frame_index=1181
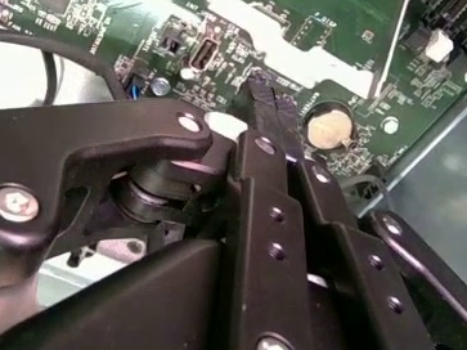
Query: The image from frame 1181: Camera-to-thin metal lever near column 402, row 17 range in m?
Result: 0.194 m
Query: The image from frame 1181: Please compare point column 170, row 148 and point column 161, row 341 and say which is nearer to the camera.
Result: point column 161, row 341
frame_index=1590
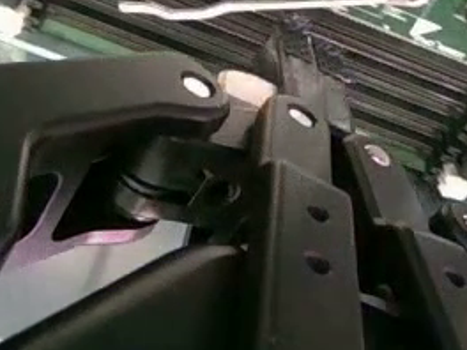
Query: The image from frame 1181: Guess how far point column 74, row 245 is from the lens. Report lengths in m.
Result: 0.099 m
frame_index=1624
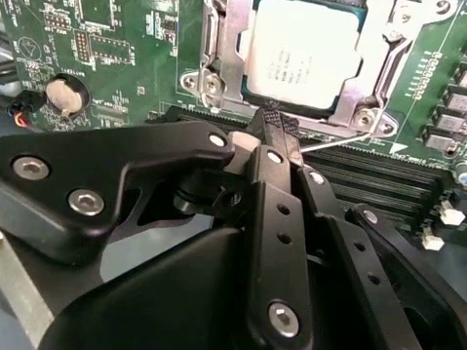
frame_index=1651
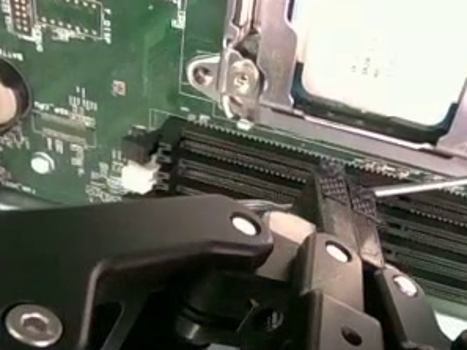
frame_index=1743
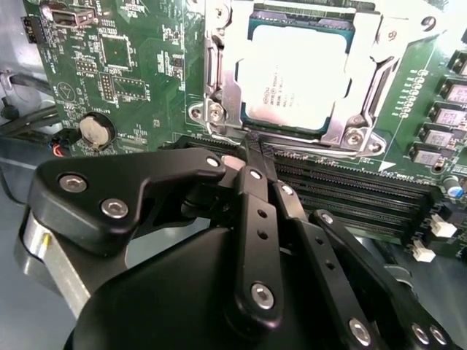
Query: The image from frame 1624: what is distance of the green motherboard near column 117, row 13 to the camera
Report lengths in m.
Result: 0.169 m
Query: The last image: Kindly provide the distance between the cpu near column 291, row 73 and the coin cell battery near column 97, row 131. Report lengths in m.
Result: 0.123 m
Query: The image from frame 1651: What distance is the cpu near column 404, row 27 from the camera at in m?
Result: 0.150 m
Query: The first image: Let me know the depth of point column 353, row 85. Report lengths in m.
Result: 0.214 m
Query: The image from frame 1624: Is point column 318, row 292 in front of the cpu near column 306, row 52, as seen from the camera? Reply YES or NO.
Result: YES
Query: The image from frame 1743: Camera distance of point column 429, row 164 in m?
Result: 0.135 m
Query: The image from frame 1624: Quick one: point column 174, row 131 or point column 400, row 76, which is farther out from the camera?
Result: point column 400, row 76
